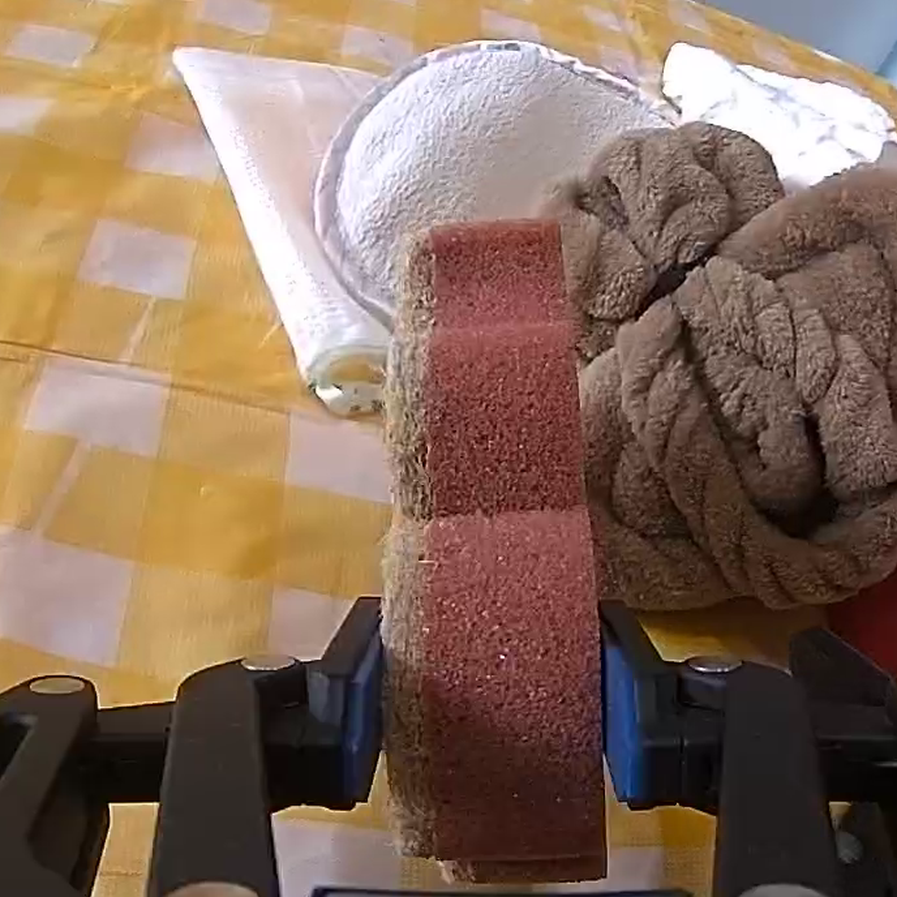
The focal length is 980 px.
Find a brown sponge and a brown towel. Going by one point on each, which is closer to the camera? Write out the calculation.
Brown sponge: at (493, 573), depth: about 14.0 cm
Brown towel: at (760, 338), depth: about 23.3 cm
Depths: 14.0 < 23.3
Closer: brown sponge
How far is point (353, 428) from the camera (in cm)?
26.0
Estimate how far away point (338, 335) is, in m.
0.263
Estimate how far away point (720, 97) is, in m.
0.325
